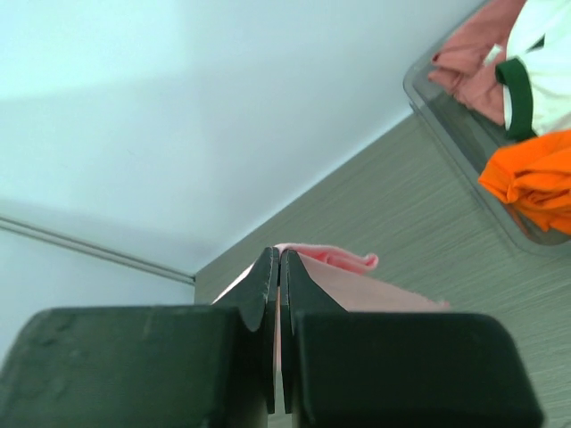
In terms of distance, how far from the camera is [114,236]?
97.9 centimetres

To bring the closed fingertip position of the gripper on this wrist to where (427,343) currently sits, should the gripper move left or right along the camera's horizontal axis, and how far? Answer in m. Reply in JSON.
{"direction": "right", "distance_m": 0.016}

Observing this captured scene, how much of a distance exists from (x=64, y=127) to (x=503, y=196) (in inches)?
29.93

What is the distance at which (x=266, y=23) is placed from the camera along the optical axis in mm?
565

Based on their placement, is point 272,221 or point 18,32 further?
point 272,221

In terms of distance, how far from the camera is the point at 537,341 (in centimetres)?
42.0

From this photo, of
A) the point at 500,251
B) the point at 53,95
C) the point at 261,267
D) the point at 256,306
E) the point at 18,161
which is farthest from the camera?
the point at 18,161

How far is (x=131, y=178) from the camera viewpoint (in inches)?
31.85

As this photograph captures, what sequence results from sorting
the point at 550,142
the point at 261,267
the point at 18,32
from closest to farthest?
the point at 261,267, the point at 550,142, the point at 18,32

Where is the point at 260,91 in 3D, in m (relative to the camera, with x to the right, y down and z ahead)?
(-0.049, -0.232, 0.662)

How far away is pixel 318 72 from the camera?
2.109ft

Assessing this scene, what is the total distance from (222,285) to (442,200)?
0.629 m

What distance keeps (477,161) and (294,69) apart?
1.154 feet

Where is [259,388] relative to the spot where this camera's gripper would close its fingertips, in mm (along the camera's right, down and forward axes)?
(-2, 15, -84)

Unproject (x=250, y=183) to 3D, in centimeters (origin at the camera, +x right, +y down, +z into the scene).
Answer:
(-8.9, -7.4, 85.4)

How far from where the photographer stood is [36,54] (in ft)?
1.840

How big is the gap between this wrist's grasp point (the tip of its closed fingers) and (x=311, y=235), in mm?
640

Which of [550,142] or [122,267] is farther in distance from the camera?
[122,267]

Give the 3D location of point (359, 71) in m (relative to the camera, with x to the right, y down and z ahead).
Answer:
(0.135, -0.265, 0.649)

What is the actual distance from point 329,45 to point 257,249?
0.516m

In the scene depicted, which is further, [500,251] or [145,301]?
[145,301]

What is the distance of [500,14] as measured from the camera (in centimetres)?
53.5

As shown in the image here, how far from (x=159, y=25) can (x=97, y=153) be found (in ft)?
1.066

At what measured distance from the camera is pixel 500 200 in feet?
1.405

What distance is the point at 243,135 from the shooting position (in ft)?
2.426

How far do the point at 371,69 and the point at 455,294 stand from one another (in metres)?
0.421

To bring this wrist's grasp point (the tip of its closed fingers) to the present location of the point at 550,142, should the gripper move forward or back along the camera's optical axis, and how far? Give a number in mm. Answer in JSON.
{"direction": "forward", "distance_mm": 265}
